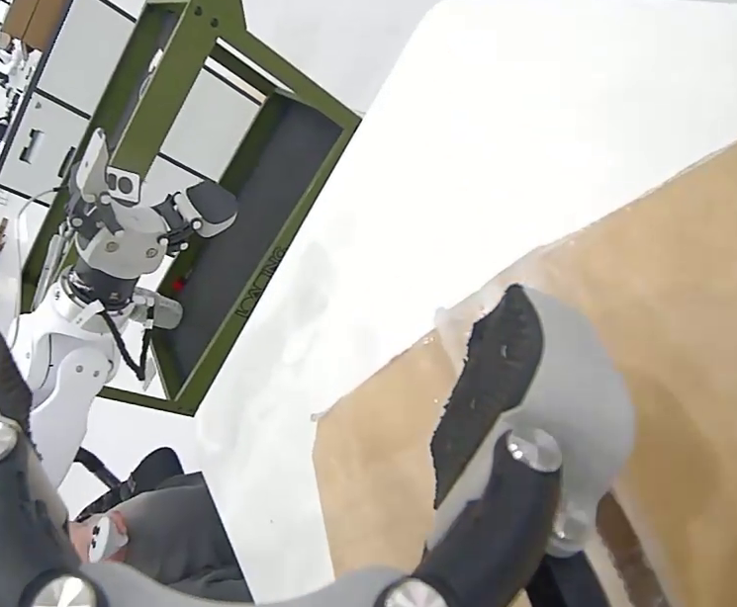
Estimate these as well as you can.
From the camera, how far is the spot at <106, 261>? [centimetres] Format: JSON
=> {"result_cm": 35.7}
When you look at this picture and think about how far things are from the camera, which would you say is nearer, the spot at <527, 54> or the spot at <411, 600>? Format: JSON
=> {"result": "spot at <411, 600>"}
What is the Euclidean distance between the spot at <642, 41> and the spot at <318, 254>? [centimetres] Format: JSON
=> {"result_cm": 32.4}
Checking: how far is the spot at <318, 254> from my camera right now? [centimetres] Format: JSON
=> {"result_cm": 51.8}
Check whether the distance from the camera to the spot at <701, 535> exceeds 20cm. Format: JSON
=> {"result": false}
